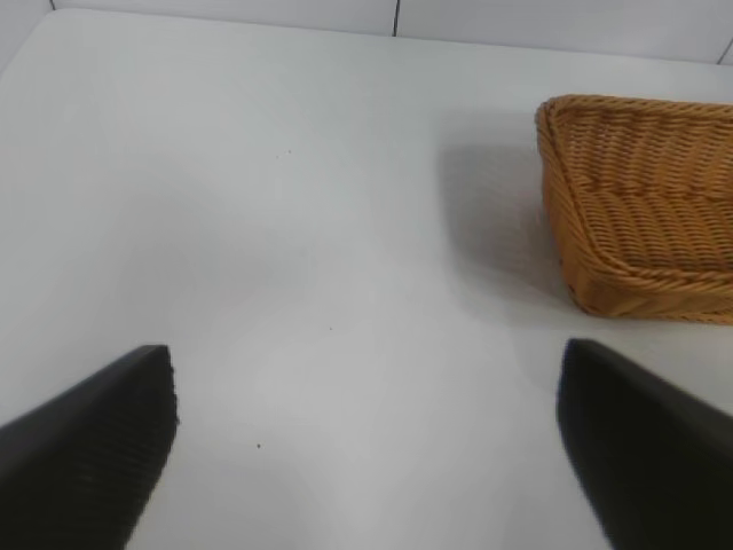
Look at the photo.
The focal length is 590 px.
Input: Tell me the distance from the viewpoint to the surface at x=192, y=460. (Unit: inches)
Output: About 14.2 in
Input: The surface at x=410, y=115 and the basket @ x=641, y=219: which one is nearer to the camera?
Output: The basket @ x=641, y=219
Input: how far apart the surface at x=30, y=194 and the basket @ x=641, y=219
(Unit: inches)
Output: About 20.1 in
